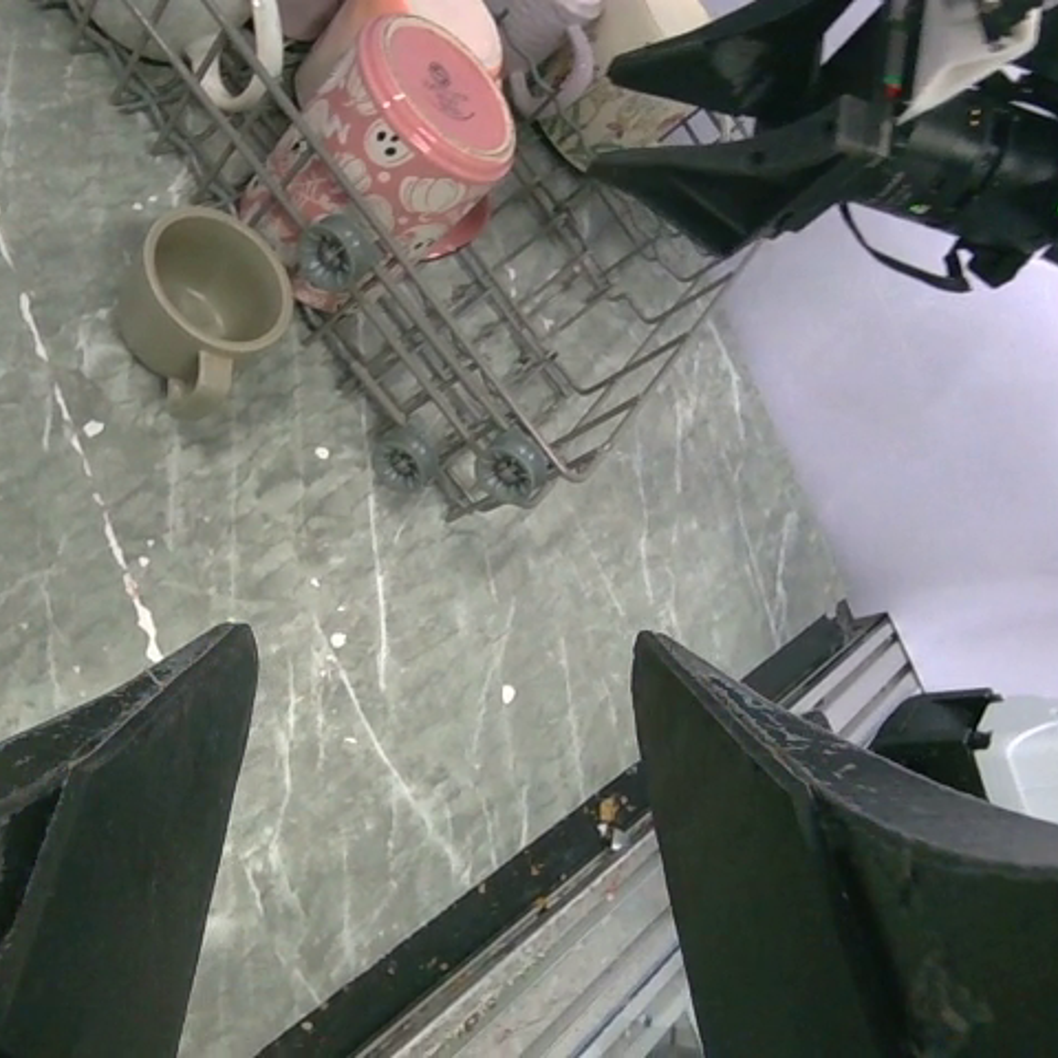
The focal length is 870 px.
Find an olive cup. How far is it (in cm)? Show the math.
Pixel: (197, 283)
Opposite edges: (141, 362), (259, 235)
Size in pixels = √((259 − 141)² + (362 − 235)²) = 173 px
Real size ≈ 7.7 cm
Depth = focal length × real size ÷ size in pixels = 870 × 7.7 ÷ 173 = 38.7 cm
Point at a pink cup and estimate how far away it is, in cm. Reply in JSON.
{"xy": [408, 113], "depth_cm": 35.1}
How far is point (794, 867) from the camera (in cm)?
8.5
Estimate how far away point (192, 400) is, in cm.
35.6
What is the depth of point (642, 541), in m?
0.582
